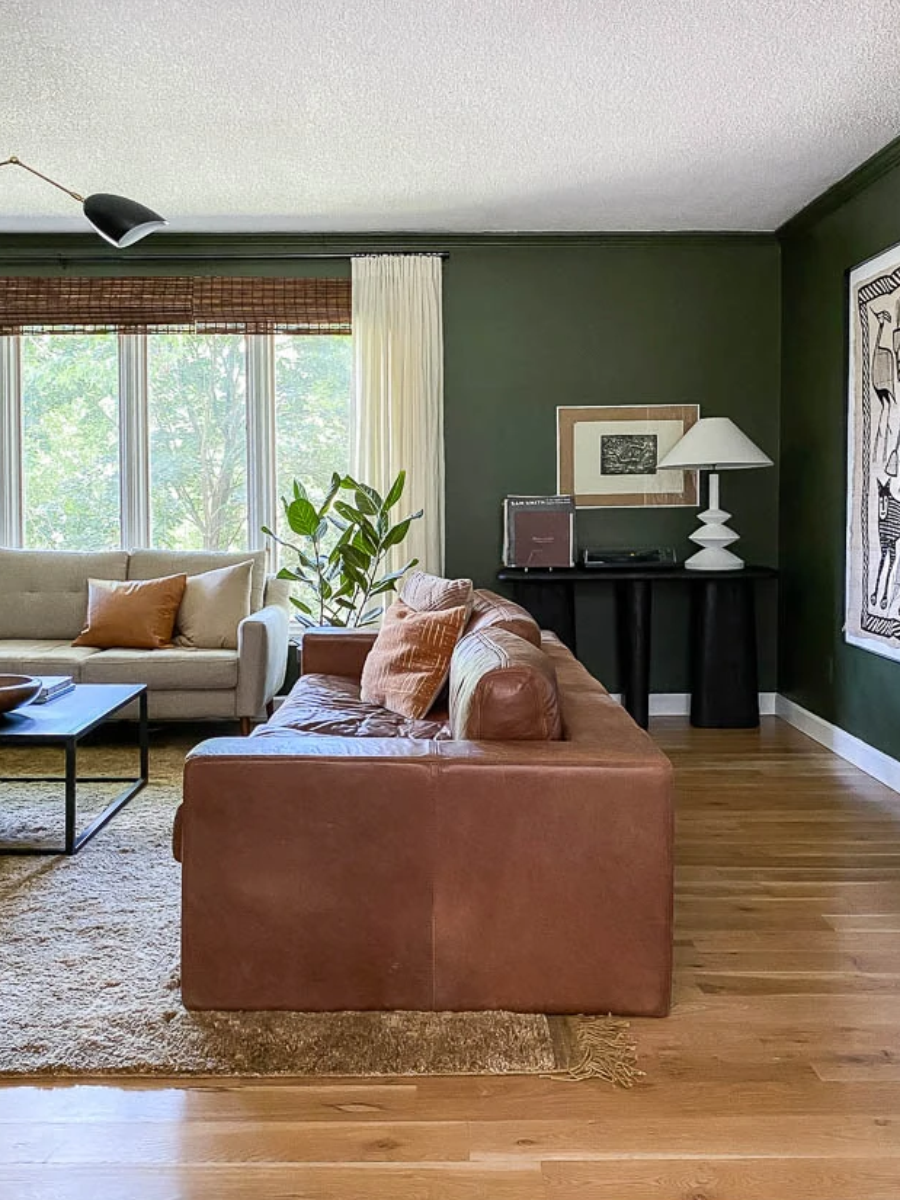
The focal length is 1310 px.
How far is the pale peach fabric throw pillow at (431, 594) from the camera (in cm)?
455.7
